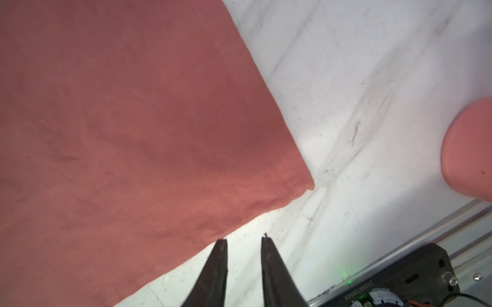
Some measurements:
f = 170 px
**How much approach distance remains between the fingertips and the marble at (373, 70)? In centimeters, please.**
about 10.8 centimeters

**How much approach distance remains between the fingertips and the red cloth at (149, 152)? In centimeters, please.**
about 7.0 centimeters

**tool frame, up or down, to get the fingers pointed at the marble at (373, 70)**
up

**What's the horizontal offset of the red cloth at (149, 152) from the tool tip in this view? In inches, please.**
3.2 inches left

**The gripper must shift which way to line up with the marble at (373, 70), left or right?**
right

